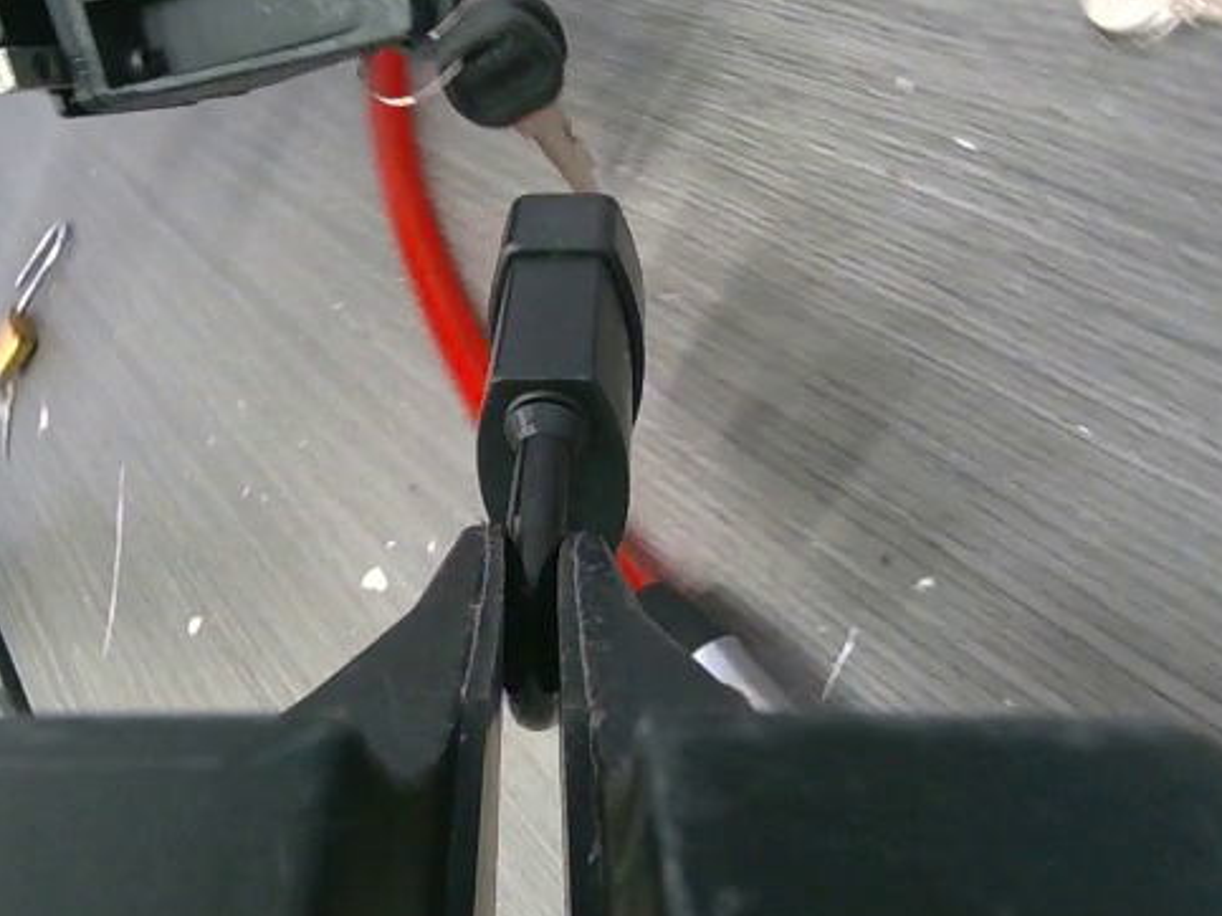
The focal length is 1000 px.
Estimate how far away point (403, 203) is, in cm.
31.4
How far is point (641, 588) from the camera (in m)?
0.229
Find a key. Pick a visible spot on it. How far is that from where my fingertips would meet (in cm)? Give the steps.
Where the fingertips would meet: at (533, 550), depth ≈ 14.9 cm
Key: at (514, 67), depth ≈ 21.4 cm
Forward = object depth − fingertip depth = 21.4 − 14.9 = 6.5 cm
Right of the fingertips ≈ -0.5 cm
Down from the fingertips ≈ -9.6 cm
Total distance = √(forward² + right² + down²) = √(6.5² + (-0.5)² + (-9.6)²) = 11.6 cm
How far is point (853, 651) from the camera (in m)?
0.205
